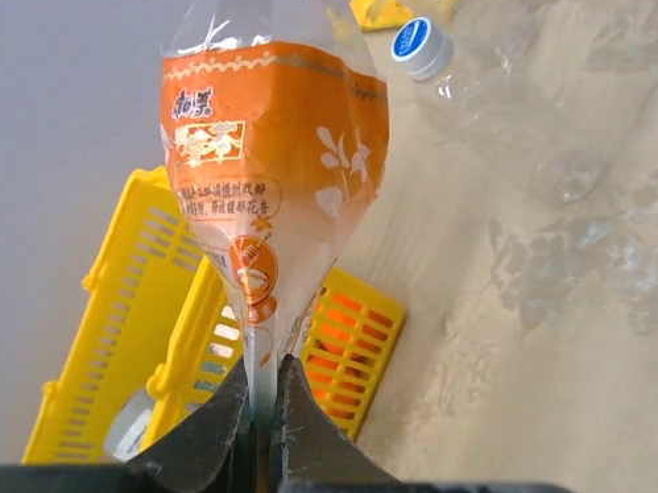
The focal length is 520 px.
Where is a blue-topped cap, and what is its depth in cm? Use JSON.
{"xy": [423, 49], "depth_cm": 30.4}
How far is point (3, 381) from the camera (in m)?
0.629
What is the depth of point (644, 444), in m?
0.330
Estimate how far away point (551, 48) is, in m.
0.480
